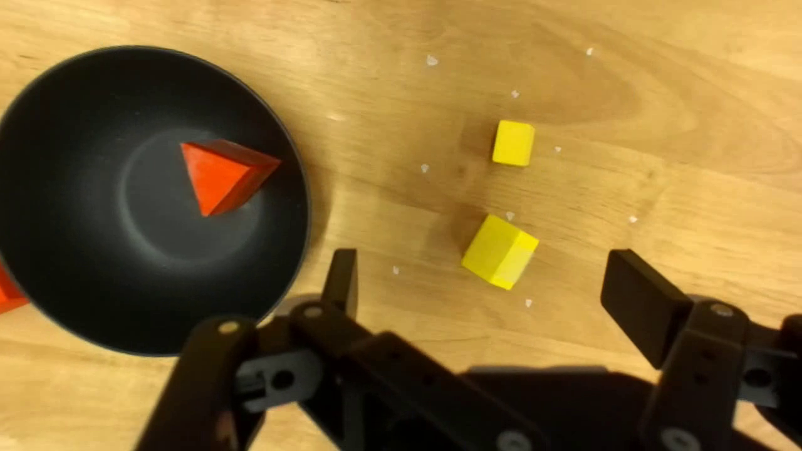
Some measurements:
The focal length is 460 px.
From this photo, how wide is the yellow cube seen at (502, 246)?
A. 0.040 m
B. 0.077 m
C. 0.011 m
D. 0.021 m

A. 0.040 m

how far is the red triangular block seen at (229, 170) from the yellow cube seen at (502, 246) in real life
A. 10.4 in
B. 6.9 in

B. 6.9 in

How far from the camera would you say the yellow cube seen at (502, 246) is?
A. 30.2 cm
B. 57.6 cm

A. 30.2 cm

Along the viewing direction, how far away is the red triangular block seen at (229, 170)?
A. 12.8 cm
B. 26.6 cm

B. 26.6 cm

